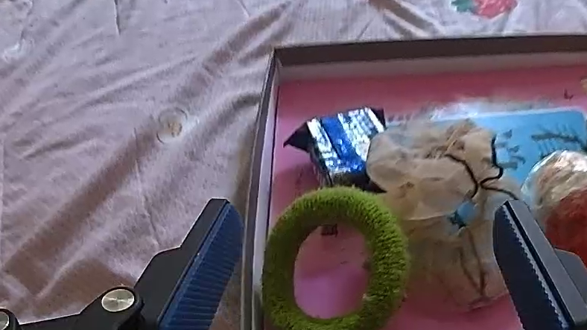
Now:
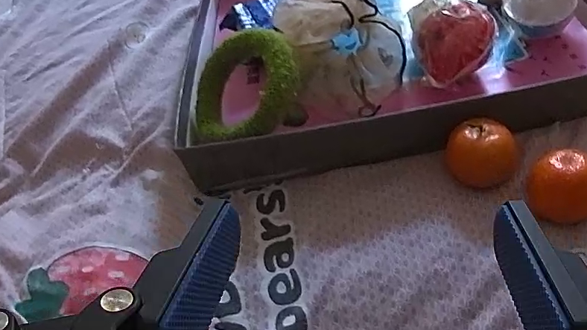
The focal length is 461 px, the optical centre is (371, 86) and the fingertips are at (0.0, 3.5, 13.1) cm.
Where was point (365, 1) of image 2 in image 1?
[489, 161]
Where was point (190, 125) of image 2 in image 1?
[255, 305]
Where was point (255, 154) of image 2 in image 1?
out of view
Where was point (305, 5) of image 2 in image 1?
[418, 163]
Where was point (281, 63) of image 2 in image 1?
[393, 259]
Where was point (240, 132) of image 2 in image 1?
out of view
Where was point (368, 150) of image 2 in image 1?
out of view
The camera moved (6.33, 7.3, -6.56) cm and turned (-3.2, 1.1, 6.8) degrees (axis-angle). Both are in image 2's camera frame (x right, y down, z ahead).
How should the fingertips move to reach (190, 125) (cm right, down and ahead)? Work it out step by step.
In image 1: (255, 305)
Lens distortion: too large to triangulate
Depth ≈ 26.8 cm
Right of the camera ≈ -11.1 cm
Down from the camera ≈ 2.4 cm
From the fingertips = (right, down, depth) - fingertips = (-11.1, 2.4, 26.8) - (0.0, 3.5, 13.1) = (-11.1, -1.1, 13.7) cm
Would the fingertips close on that exact spot? no
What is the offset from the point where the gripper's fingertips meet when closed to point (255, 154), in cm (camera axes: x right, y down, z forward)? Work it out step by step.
In image 1: out of view, so can't triangulate
Depth ≈ 24.3 cm
Right of the camera ≈ -6.3 cm
Down from the camera ≈ 3.7 cm
From the fingertips = (right, down, depth) - fingertips = (-6.3, 3.7, 24.3) - (0.0, 3.5, 13.1) = (-6.3, 0.2, 11.2) cm
Would the fingertips close on that exact spot? no
